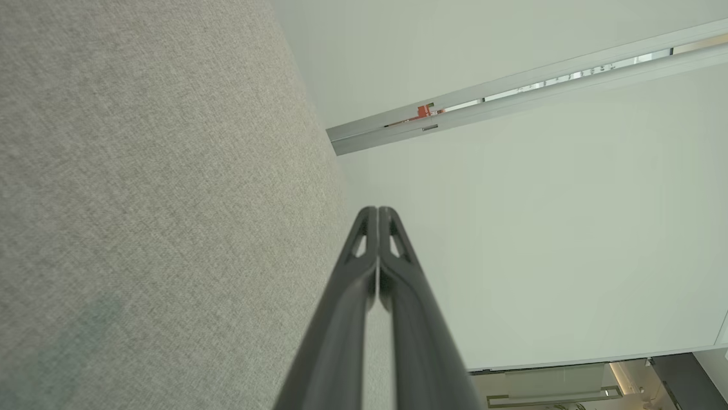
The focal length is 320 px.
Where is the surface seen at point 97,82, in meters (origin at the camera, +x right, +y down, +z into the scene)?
(-0.124, -0.057, 0.142)

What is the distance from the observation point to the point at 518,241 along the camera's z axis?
0.822 metres

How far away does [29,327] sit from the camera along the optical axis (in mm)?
107

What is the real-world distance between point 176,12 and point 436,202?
0.685 metres

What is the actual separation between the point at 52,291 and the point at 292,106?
24.5 centimetres

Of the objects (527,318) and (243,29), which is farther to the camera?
(527,318)

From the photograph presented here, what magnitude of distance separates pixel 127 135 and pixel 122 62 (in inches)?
1.52

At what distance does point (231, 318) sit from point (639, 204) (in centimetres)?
90.1

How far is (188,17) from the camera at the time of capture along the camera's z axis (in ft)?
0.665

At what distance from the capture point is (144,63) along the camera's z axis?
0.166m

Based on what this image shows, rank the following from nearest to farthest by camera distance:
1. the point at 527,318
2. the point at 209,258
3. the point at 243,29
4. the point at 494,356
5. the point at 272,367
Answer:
1. the point at 209,258
2. the point at 272,367
3. the point at 243,29
4. the point at 527,318
5. the point at 494,356

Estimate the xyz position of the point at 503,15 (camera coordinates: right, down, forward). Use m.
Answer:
(0.257, -0.350, 0.560)

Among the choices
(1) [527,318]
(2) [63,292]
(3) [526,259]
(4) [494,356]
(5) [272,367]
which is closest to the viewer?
(2) [63,292]

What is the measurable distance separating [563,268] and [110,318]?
0.974 metres

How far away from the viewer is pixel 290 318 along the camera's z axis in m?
0.243

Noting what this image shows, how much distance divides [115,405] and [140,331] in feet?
0.099

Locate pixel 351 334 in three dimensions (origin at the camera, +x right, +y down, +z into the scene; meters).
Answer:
(-0.003, 0.027, 0.066)

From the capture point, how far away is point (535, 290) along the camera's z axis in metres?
0.901

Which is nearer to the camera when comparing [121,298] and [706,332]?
[121,298]

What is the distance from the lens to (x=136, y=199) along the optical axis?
0.150m

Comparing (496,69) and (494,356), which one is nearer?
(496,69)

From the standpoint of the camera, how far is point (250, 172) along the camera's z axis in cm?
23.0

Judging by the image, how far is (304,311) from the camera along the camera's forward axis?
0.863 feet
